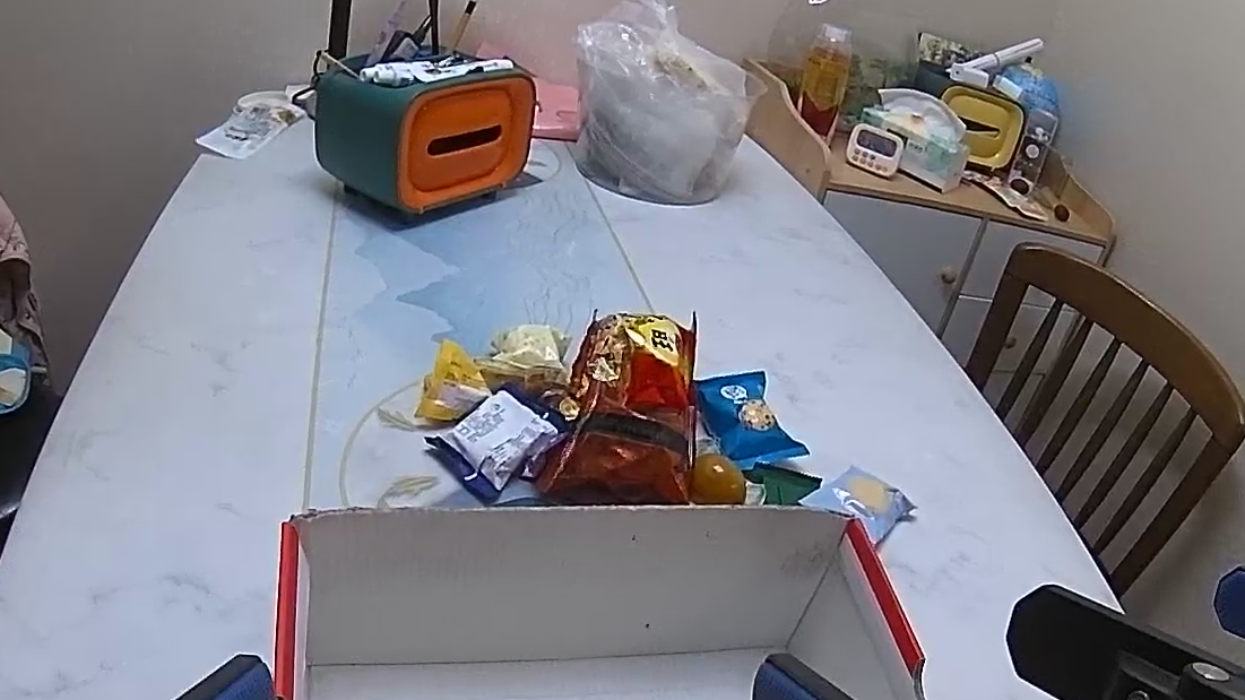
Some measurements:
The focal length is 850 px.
To bring the wooden chair at (1113, 377) to the horizontal middle of the image, push it to the left.
If the robot picked up the large red-orange bag at (624, 412), it would carry it to the wooden chair at (1113, 377) by moving it to the right in the frame.
the depth move for the wooden chair at (1113, 377) to reach the white-blue packet at (494, 433), relative to the camera, is closer
depth from camera, the large red-orange bag at (624, 412) vs the wooden chair at (1113, 377): closer
from the camera's view, the wooden chair at (1113, 377) is, relative to the white-blue packet at (494, 433), on the right.
